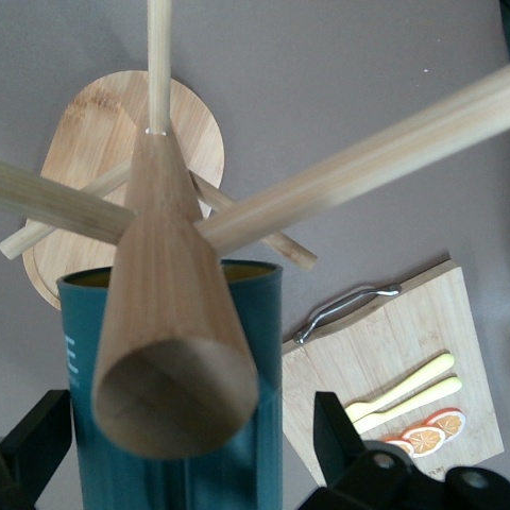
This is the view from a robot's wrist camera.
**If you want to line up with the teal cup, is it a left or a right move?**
Right

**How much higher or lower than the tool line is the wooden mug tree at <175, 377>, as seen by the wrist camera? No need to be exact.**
Up 6cm

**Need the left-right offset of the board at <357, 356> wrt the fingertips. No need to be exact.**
Right 16cm

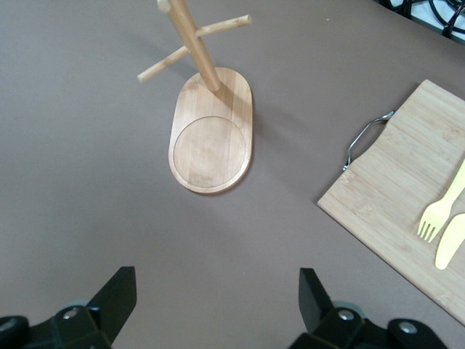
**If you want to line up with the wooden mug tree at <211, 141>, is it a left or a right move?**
Left

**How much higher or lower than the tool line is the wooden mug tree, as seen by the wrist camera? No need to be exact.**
Up 9cm

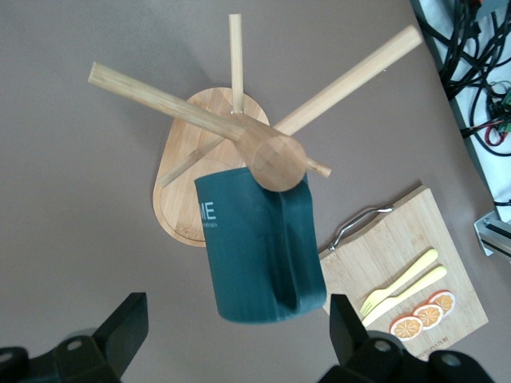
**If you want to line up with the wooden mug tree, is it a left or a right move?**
Left

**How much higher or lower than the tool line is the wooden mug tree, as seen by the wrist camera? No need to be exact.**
Up 10cm

